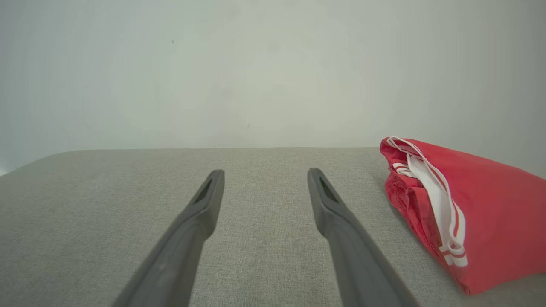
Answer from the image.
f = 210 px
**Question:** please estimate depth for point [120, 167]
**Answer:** Somewhere near 40.9 cm.

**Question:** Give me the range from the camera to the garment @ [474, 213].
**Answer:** 19.3 cm, roughly.

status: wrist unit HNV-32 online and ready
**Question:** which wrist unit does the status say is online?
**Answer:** HNV-32

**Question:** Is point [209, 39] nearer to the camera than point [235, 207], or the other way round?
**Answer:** Closer: point [235, 207]

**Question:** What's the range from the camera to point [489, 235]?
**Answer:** The camera is 17.8 cm from point [489, 235].

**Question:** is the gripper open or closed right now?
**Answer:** the gripper is open.

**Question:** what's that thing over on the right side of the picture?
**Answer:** it's a bundle of red fabric with white trim and a white cord.

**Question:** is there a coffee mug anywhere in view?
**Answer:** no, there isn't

